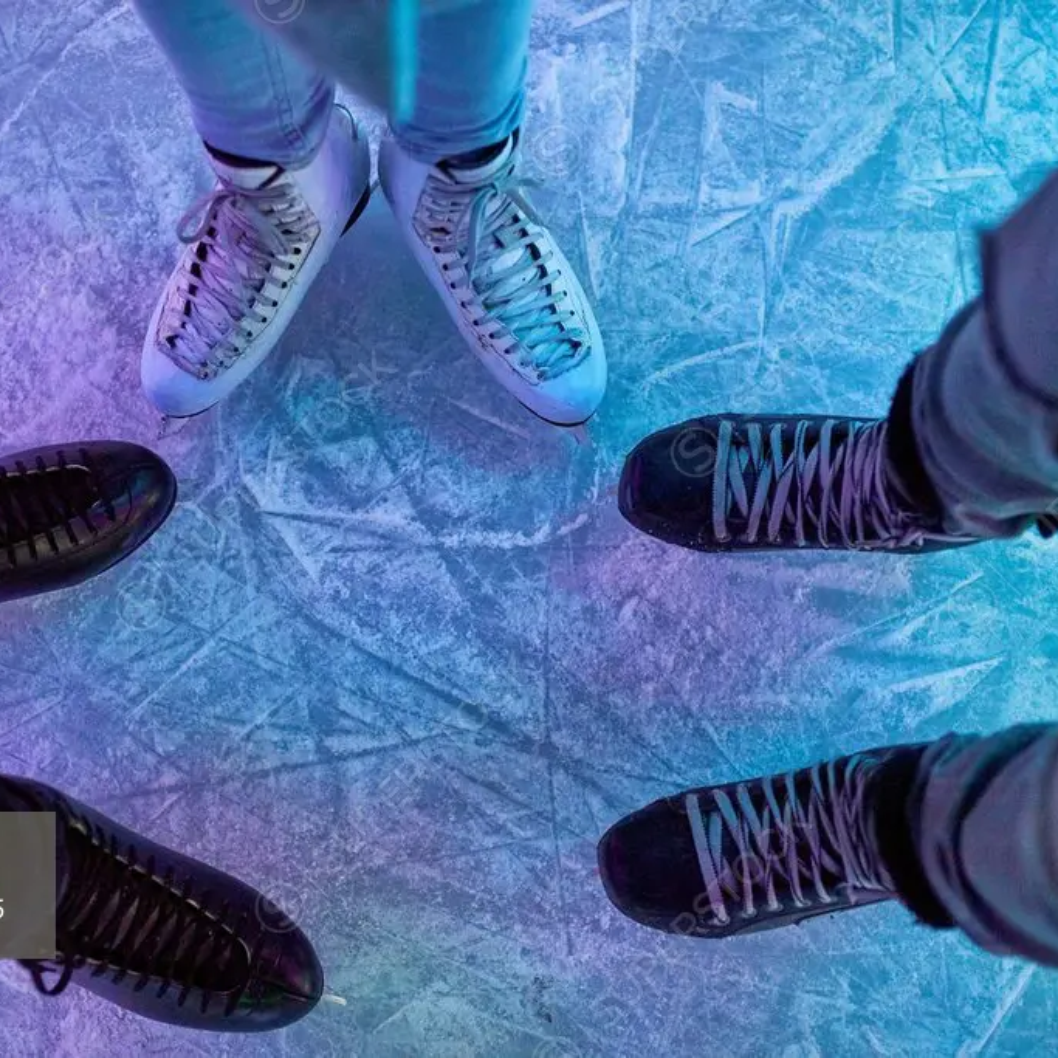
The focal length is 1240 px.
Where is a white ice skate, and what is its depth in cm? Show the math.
Pixel: (250, 270)
Edge pixels: (154, 406), (353, 121)
Apparent size = √((353 − 154)² + (406 − 121)²) = 348 px
Real size ≈ 22.1 cm
Depth = focal length × real size ÷ apparent size = 1240 × 22.1 ÷ 348 = 78.7 cm
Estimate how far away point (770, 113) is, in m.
0.848
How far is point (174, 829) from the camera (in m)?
0.804
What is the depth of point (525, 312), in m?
0.780
